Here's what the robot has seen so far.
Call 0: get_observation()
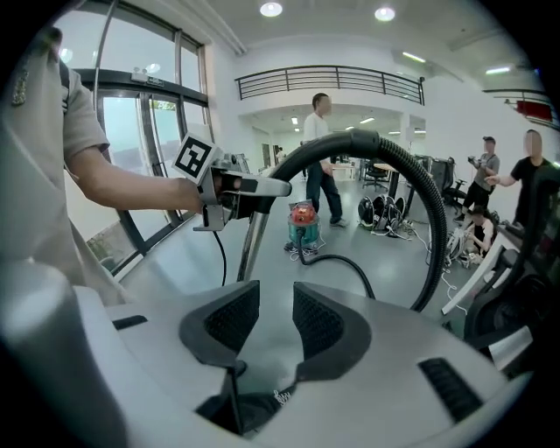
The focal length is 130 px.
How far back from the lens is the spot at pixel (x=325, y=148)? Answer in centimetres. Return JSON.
{"answer_cm": 18.7}
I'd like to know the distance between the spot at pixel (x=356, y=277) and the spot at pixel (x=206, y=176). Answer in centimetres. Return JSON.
{"answer_cm": 129.2}
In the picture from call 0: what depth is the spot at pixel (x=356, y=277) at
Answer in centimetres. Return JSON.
{"answer_cm": 100.1}
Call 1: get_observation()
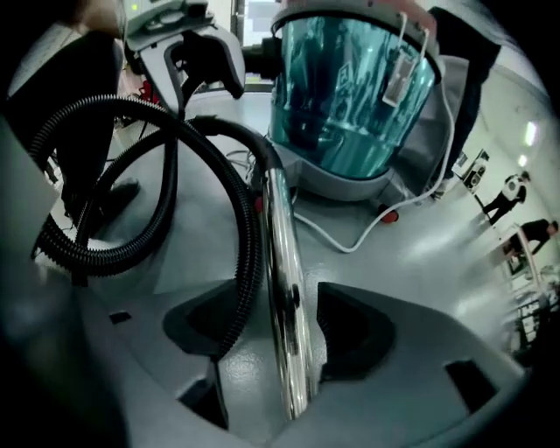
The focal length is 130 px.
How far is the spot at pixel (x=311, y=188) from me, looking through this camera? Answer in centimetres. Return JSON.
{"answer_cm": 25.6}
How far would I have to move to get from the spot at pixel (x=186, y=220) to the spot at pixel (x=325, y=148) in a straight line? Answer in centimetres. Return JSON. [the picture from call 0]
{"answer_cm": 292.0}
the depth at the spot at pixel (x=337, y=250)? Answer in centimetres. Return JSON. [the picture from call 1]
{"answer_cm": 25.0}
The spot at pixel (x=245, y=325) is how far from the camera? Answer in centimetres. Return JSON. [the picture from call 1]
{"answer_cm": 17.0}
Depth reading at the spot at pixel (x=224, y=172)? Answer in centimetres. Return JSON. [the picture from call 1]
{"answer_cm": 15.6}
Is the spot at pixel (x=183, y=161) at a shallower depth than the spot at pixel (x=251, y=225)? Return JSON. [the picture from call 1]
{"answer": false}
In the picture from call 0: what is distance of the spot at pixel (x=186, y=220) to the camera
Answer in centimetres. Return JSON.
{"answer_cm": 240.2}
